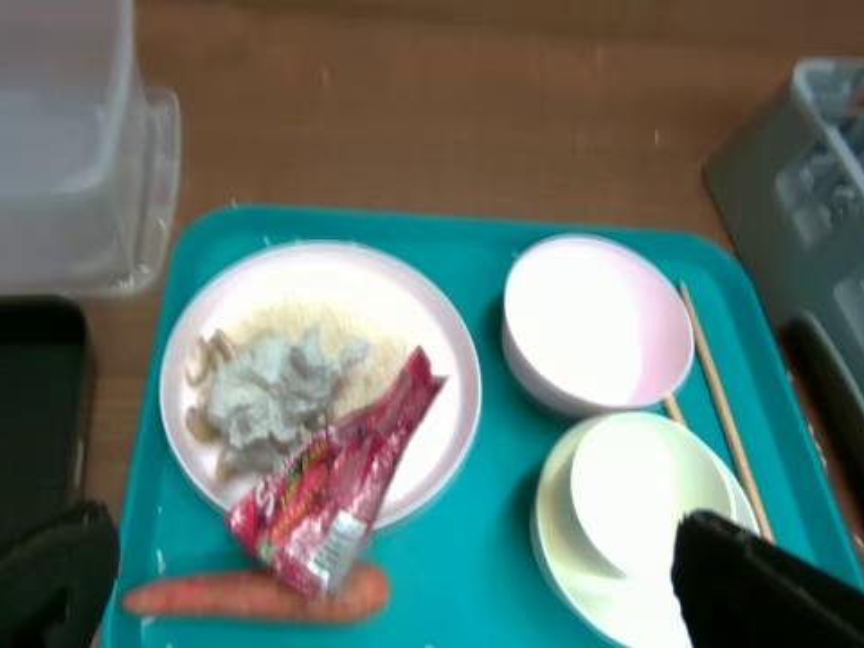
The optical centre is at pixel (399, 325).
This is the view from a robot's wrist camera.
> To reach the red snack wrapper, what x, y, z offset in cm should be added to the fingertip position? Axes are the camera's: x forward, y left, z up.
[19.2, 4.7, -6.2]
